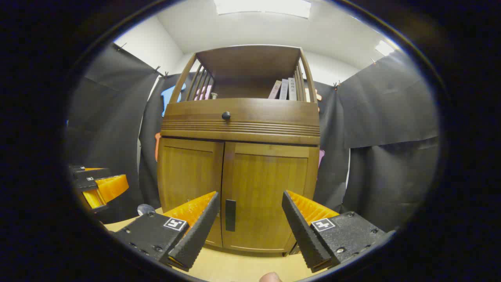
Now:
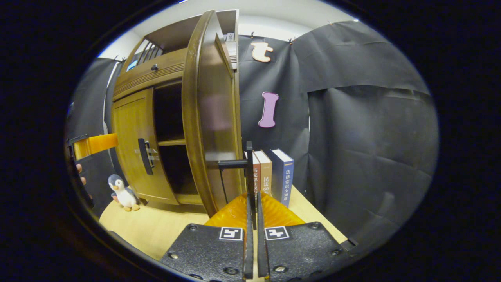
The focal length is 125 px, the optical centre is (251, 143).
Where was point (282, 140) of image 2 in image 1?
[320, 193]
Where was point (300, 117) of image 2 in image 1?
[339, 173]
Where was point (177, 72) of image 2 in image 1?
[258, 134]
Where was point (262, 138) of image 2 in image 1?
hidden
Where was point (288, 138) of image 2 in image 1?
[325, 192]
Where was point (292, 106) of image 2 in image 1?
[335, 160]
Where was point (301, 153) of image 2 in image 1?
[335, 205]
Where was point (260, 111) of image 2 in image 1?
hidden
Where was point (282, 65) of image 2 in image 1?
[329, 117]
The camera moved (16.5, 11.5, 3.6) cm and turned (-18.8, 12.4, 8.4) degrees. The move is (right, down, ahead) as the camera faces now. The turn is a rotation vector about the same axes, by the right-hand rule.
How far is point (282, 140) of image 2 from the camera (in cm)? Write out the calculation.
In image 1: (320, 193)
Lens distortion: too large to triangulate
Estimated depth ≈ 112.0 cm
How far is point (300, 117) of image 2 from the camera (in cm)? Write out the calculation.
In image 1: (339, 173)
Lens distortion: too large to triangulate
Estimated depth ≈ 107.0 cm
